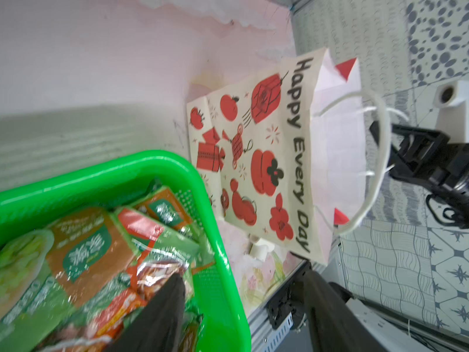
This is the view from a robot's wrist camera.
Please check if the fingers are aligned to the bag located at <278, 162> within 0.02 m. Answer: no
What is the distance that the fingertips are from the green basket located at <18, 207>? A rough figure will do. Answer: Looks like 0.22 m.
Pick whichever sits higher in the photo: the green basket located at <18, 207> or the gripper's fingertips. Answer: In the photo, the green basket located at <18, 207> appears higher than the gripper's fingertips.
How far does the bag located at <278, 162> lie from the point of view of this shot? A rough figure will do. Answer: Maybe 0.21 m.
